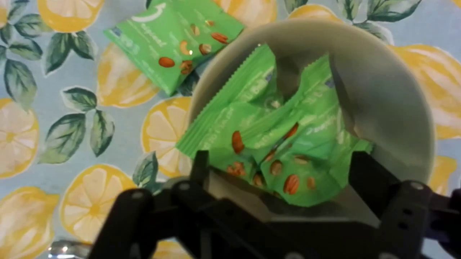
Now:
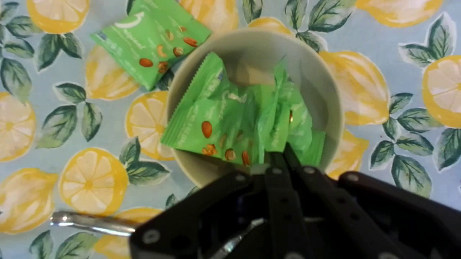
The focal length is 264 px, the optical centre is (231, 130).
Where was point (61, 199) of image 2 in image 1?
[62, 226]
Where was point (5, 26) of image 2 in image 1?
[14, 25]
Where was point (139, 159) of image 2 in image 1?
[157, 179]
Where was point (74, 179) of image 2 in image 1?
[78, 202]
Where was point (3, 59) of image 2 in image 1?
[7, 60]
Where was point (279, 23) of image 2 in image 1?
[330, 12]
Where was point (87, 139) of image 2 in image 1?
[96, 154]
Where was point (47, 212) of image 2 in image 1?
[45, 241]
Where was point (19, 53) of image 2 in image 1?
[26, 54]
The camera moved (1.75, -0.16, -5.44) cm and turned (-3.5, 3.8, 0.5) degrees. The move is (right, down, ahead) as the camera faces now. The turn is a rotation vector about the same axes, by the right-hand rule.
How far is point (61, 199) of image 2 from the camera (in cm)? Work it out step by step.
In image 1: (62, 226)
Lens distortion: small
Without the rotation = (62, 226) rotated by (3.5, -3.8, -0.5) degrees = (41, 214)
Parallax in x = 41 - 61 = -20 px
Pixels from centre = 41 - 231 = -190 px
Depth = (focal length * move right - pixels from centre * move ahead) / parallax = (264 * 1.75 - (-190) * (-5.44)) / (-20) = (462 - 1033.6) / (-20) = -571.6 / (-20) = 28.6 cm
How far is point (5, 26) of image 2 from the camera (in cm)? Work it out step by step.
In image 1: (14, 25)
Lens distortion: small
Without the rotation = (14, 25) rotated by (3.5, -3.8, -0.5) degrees = (-25, 1)
Parallax in x = -25 - 5 = -30 px
Pixels from centre = -25 - 231 = -256 px
Depth = (focal length * move right - pixels from centre * move ahead) / parallax = (264 * 1.75 - (-256) * (-5.44)) / (-30) = (462 - 1392.64) / (-30) = -930.64 / (-30) = 31.0 cm
